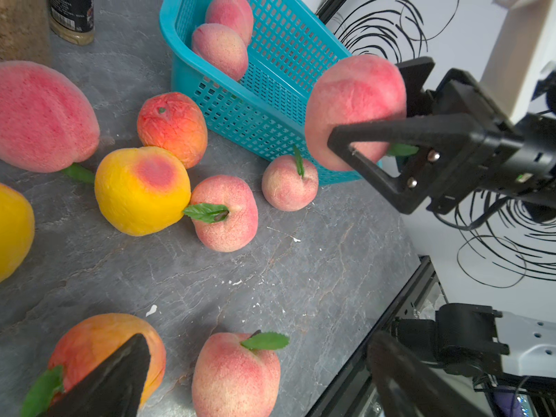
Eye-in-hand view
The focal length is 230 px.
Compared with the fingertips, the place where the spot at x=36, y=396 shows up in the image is lower.
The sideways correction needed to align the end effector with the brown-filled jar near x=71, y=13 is 18.2 cm left.
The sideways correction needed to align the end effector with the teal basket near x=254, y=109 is 0.4 cm left.
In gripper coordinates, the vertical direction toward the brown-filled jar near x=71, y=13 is up.
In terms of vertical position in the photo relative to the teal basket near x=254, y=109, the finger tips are further down.
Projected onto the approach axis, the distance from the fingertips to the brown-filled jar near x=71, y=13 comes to 22.2 cm.
